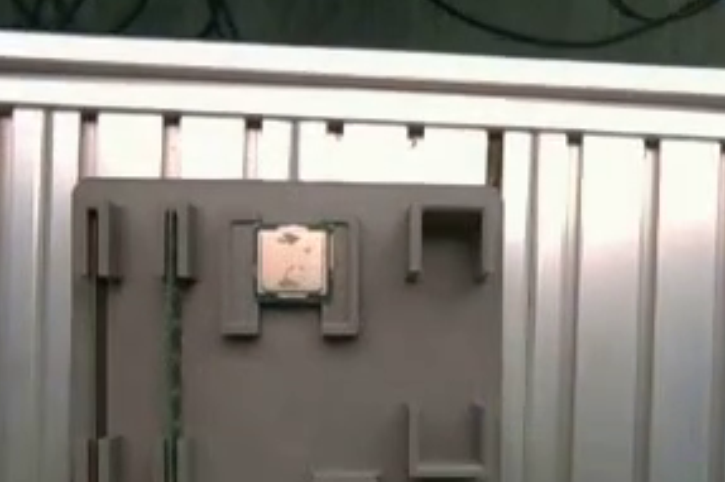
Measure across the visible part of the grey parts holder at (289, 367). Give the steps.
Actual size ≈ 20.2 cm
Edges: (74, 405), (498, 405)
Size in pixels = 498 - 74 = 424 px
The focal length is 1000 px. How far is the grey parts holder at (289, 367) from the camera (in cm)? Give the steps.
Depth = focal length · actual size / size in pixels = 1000 · 20.2 / 424 = 47.6 cm
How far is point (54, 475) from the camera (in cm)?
48.7
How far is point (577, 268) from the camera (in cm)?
50.7
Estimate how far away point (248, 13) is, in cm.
131.4
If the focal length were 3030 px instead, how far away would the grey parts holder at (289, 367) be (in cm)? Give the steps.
Depth = focal length · actual size / size in pixels = 3030 · 20.2 / 424 = 144.4 cm
